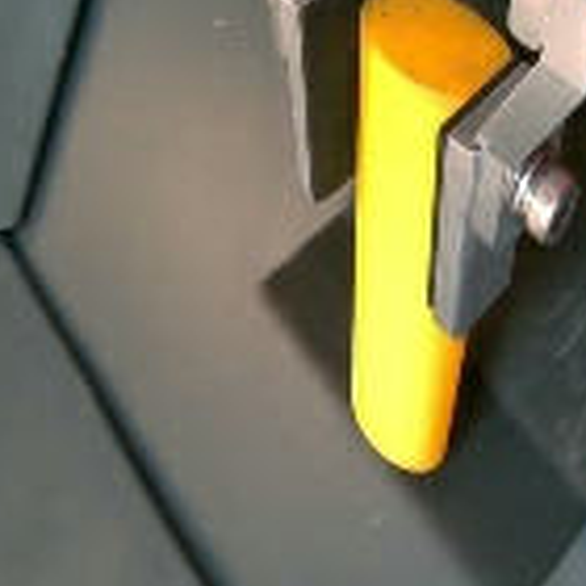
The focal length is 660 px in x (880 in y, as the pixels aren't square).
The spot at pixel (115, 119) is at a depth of 337 millimeters.
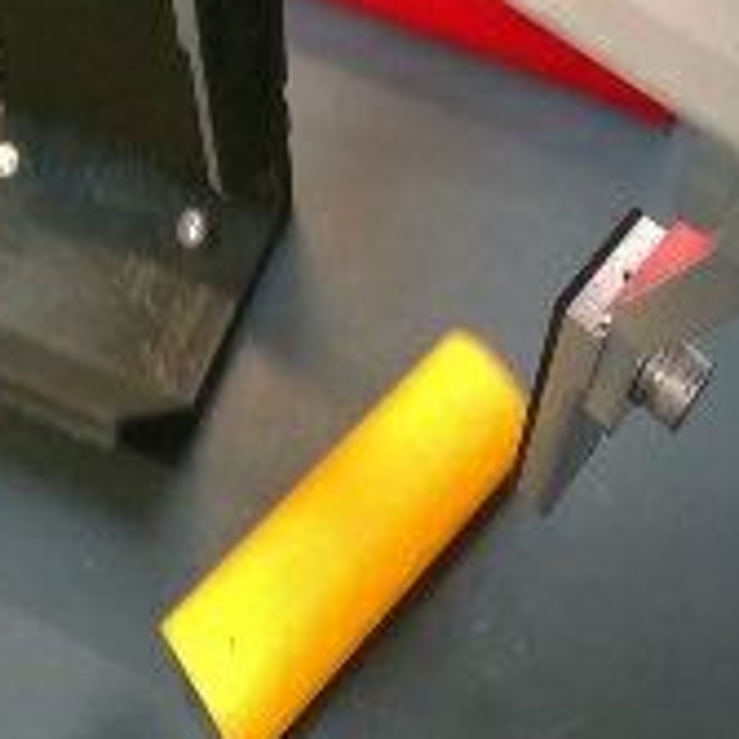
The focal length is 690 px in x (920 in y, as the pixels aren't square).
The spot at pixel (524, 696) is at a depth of 170 millimeters.
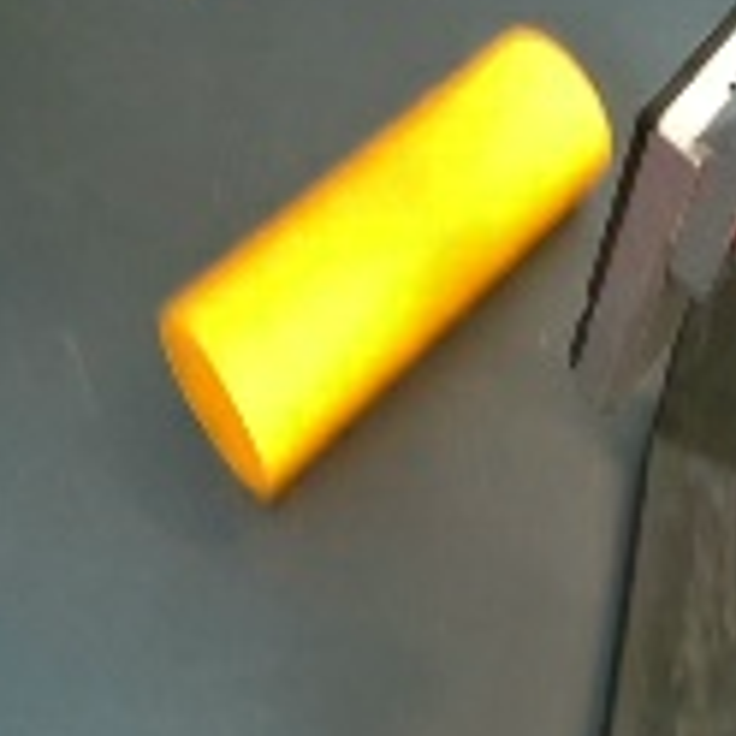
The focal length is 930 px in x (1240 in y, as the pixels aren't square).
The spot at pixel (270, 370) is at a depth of 167 millimeters.
